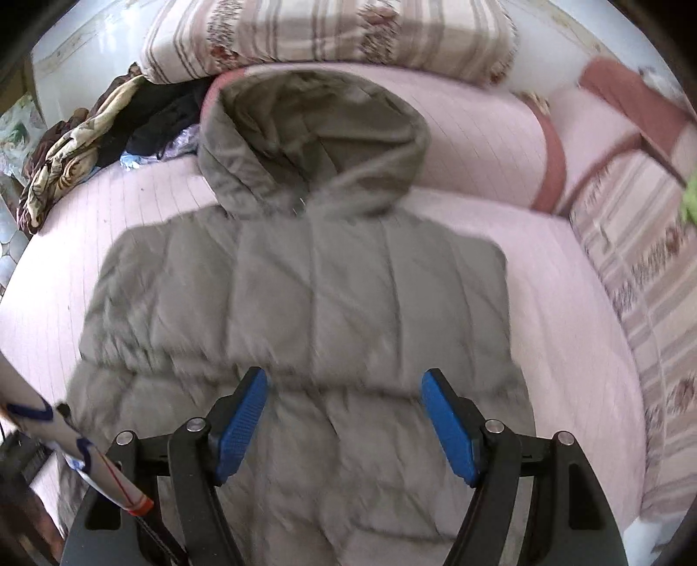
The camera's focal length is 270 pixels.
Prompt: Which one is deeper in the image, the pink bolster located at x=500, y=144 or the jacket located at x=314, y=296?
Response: The pink bolster

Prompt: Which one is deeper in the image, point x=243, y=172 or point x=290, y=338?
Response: Point x=243, y=172

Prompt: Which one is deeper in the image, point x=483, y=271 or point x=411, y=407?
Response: Point x=483, y=271

